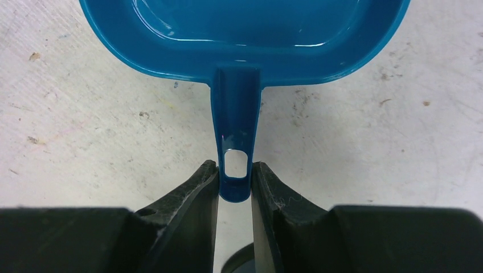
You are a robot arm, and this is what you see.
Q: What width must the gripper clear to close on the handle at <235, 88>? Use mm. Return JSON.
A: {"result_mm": 19}
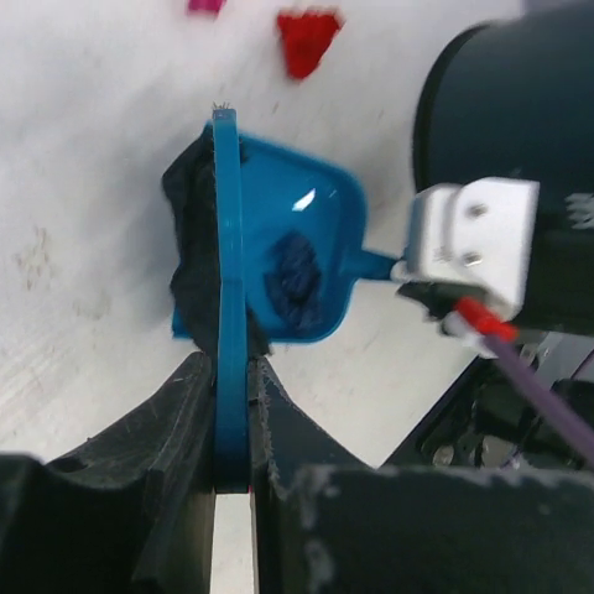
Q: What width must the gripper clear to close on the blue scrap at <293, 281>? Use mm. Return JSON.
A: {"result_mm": 38}
